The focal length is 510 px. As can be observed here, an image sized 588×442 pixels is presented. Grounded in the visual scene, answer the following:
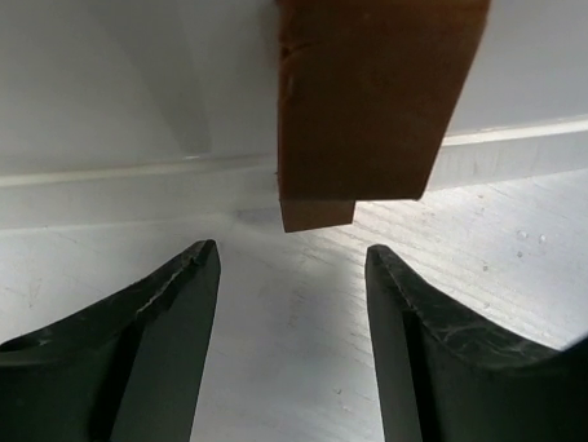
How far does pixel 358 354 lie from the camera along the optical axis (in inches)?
7.04

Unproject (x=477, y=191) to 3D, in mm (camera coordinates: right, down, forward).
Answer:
(68, -11, 186)

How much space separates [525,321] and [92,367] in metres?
0.16

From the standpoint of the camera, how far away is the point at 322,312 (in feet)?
0.59

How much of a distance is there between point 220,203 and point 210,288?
1.73 inches

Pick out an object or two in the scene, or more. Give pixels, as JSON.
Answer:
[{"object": "brown block", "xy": [376, 88]}]

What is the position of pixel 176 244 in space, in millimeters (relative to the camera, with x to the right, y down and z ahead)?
(-41, 8, 181)

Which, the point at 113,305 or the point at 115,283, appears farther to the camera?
the point at 115,283

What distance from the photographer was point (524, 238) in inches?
7.26

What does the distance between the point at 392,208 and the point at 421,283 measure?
0.262ft

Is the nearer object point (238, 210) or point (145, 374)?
point (145, 374)

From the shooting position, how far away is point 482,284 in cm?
18.2

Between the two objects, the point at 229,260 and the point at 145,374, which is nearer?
the point at 145,374

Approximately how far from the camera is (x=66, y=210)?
0.17 metres

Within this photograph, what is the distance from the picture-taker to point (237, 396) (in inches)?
6.93

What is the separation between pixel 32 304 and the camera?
177mm

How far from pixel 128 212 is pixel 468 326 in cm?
12.9

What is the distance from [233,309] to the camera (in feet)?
0.59
